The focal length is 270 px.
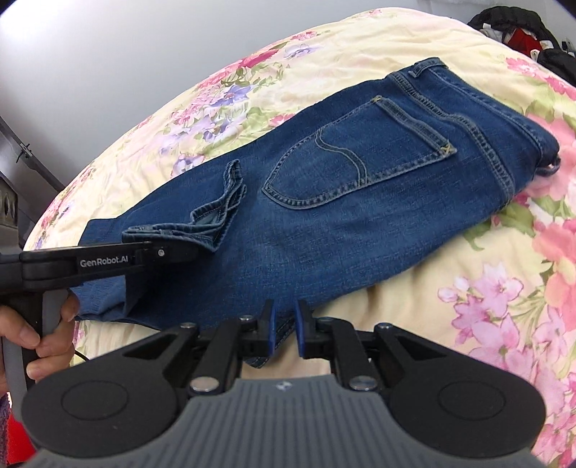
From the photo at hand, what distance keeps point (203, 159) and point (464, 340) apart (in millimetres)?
400

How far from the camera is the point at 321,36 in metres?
0.512

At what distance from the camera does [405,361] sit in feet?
0.208

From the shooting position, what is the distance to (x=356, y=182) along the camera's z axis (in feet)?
0.676

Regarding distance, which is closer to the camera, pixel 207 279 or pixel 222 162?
pixel 207 279

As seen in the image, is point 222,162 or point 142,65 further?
point 142,65

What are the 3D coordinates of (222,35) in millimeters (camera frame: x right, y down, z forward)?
(-402, -1325, 1321)

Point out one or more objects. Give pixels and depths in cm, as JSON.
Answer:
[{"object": "jeans", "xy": [360, 223], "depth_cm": 19.2}]

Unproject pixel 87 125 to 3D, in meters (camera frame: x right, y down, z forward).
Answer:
(-1.657, -0.981, 1.656)

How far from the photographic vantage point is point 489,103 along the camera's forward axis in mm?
164

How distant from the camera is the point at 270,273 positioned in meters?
0.208

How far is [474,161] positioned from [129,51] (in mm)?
2069

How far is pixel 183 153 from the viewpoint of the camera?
435mm

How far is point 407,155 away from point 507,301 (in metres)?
0.133

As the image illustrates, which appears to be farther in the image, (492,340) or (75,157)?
(75,157)

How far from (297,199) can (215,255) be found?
8.8cm

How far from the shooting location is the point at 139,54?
4.292 ft

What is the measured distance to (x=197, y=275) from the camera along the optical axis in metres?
0.234
